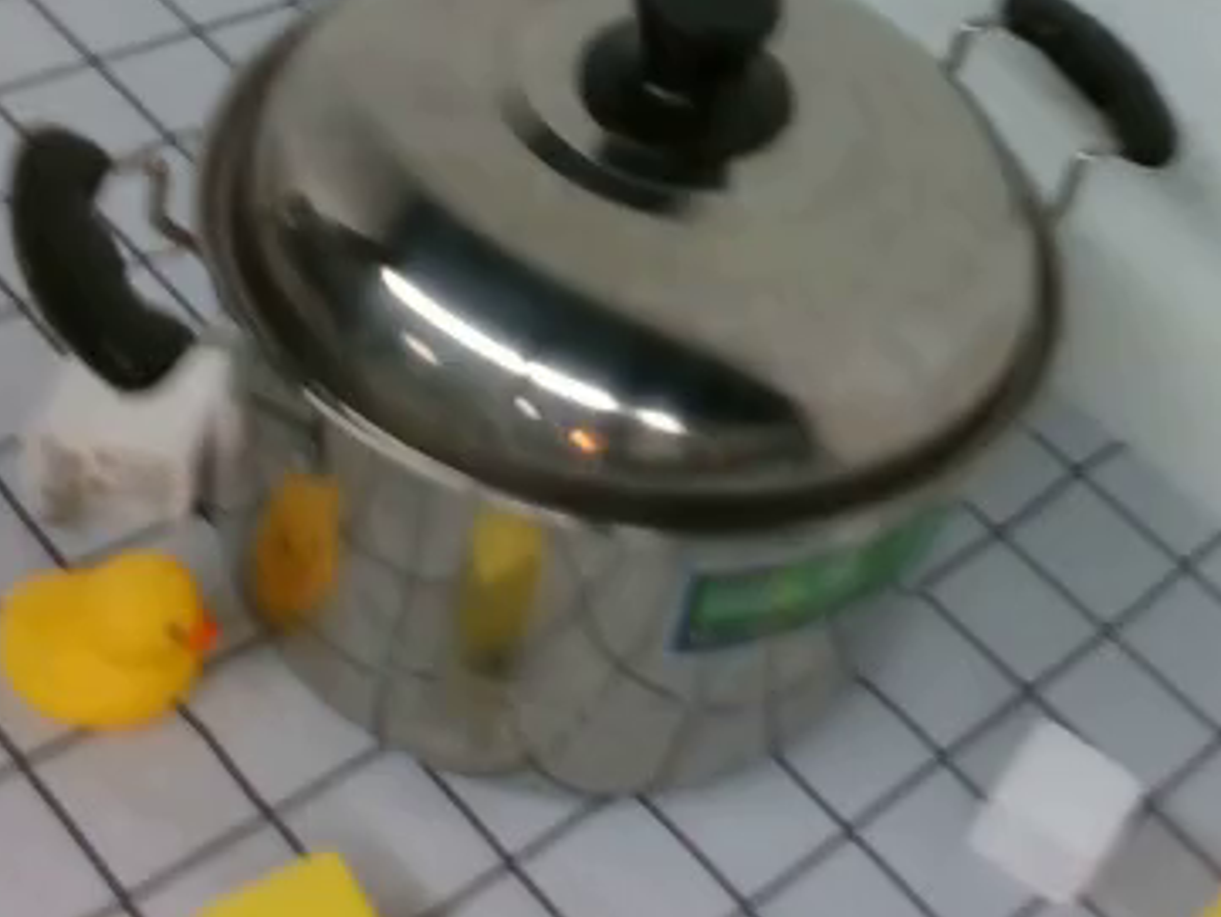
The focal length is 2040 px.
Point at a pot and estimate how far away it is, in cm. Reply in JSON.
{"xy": [634, 279], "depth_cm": 47.0}
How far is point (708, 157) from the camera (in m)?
0.499
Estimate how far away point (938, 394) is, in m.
0.499
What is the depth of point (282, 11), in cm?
77.4
